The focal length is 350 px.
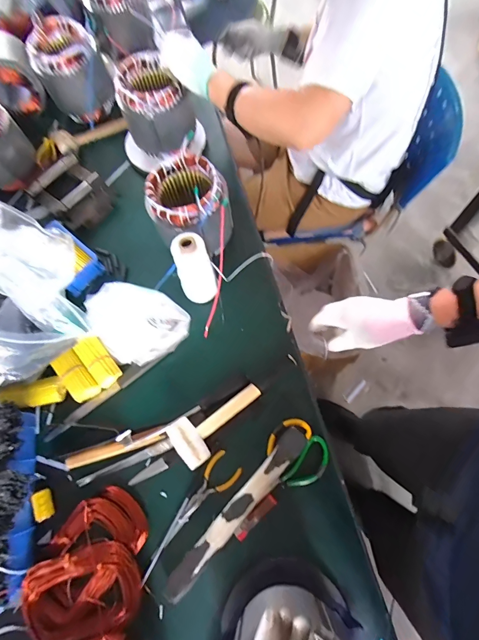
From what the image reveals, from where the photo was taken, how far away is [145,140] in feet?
2.623

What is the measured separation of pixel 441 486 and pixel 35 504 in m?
0.639

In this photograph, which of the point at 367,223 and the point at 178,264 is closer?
the point at 178,264

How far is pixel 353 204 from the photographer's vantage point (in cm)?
99.6

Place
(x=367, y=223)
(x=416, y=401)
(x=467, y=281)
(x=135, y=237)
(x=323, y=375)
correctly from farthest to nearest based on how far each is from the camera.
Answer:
(x=323, y=375) → (x=416, y=401) → (x=367, y=223) → (x=135, y=237) → (x=467, y=281)

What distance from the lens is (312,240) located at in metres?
1.146

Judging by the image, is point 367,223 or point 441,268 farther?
point 441,268

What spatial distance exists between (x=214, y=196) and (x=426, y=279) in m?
1.317

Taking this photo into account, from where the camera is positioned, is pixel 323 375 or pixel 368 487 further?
pixel 323 375

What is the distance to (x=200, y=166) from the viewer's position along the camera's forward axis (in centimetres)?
65.8

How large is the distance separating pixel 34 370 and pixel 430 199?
1735 mm

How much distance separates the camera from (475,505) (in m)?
0.389

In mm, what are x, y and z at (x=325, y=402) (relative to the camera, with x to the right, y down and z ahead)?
(338, 321, 1360)

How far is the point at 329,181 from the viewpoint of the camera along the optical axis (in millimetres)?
949

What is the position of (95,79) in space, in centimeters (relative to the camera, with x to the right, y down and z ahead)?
(-36.1, -60.2, 86.9)

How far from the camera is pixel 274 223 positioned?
1.081 m

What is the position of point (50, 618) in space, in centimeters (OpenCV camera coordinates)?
(-29.5, 46.4, 54.0)

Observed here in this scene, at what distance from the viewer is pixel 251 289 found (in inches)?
28.17

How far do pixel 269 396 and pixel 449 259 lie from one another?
127.2cm

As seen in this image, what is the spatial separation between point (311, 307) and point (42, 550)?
982 mm

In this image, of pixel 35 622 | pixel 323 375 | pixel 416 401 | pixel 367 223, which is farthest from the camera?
pixel 323 375

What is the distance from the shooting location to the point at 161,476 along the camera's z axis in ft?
2.041

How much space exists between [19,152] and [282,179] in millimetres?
674
